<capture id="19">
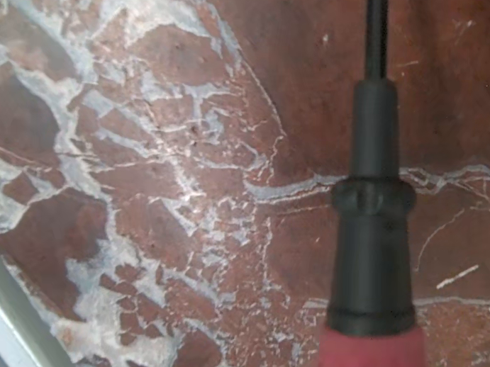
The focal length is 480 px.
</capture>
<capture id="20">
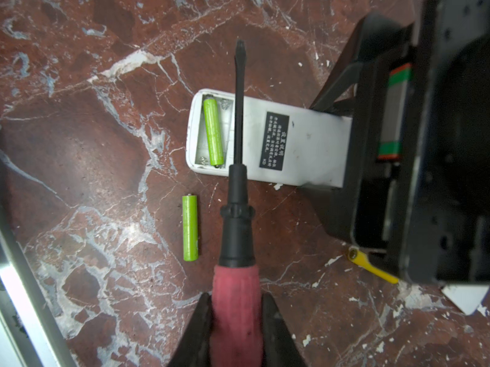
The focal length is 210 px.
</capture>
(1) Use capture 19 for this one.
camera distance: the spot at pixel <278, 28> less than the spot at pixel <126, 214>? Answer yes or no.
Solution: Yes.
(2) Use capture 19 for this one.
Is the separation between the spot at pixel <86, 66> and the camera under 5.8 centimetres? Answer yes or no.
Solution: No.
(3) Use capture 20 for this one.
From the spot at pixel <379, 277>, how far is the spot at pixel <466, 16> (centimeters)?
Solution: 17.7 centimetres.
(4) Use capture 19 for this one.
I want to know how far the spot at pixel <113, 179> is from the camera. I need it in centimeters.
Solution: 14.6 centimetres.
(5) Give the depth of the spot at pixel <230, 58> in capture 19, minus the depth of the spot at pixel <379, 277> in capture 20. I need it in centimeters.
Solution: -5.4 centimetres.
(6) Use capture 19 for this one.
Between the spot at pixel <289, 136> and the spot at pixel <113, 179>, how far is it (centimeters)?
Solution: 5.0 centimetres.
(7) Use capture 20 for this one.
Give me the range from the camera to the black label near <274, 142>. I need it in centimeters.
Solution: 15.1 centimetres.
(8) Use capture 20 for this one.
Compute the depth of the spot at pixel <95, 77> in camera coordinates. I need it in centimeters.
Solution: 14.4 centimetres.
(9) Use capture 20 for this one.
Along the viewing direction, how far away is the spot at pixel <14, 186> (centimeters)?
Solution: 13.0 centimetres.
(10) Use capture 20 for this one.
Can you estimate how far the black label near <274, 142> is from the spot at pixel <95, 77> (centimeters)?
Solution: 13.7 centimetres.
